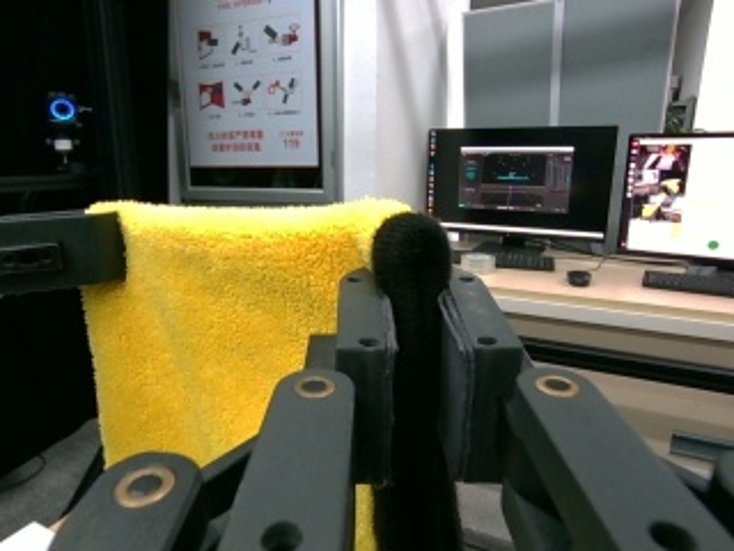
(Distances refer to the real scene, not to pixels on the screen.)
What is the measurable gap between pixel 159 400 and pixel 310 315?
0.255 feet

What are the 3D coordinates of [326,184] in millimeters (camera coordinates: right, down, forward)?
(-119, -267, 1470)

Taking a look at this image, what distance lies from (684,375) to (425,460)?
98.3 centimetres

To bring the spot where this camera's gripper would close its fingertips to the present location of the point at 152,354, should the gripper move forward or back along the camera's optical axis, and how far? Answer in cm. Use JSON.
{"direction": "forward", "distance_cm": 6.1}

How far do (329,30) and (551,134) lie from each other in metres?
0.758

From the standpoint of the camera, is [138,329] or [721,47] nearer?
[138,329]

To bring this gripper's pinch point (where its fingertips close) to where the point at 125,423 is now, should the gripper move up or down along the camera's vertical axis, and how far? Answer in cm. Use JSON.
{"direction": "down", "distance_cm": 4.6}

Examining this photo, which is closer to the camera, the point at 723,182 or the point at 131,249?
the point at 131,249

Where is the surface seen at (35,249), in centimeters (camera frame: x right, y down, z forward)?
(-10.5, -0.8, 15.5)

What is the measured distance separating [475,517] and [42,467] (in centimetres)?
152.5

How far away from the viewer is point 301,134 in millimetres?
1475

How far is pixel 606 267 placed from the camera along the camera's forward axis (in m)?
1.525

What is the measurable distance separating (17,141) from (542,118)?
5.393ft

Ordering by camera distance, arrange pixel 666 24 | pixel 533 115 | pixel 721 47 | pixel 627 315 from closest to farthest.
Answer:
pixel 627 315
pixel 666 24
pixel 533 115
pixel 721 47

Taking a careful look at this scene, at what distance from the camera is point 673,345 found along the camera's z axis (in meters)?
1.161

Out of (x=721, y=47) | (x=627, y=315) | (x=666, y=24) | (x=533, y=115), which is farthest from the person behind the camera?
(x=721, y=47)

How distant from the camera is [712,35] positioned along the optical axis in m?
2.552

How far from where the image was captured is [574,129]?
1.551 metres

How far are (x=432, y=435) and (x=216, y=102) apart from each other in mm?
1670

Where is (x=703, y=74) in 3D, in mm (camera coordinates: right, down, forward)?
(1717, -1026, 2540)

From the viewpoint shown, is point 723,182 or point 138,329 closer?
point 138,329

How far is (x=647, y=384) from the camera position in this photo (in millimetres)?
1233

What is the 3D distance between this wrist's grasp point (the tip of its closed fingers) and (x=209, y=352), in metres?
0.078

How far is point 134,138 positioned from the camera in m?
1.438

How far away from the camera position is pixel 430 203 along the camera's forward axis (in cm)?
181.1

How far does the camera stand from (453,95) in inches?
75.62

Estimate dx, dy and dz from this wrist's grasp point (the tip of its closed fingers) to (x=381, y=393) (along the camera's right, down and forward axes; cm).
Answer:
(-0.6, 1.0, -3.6)
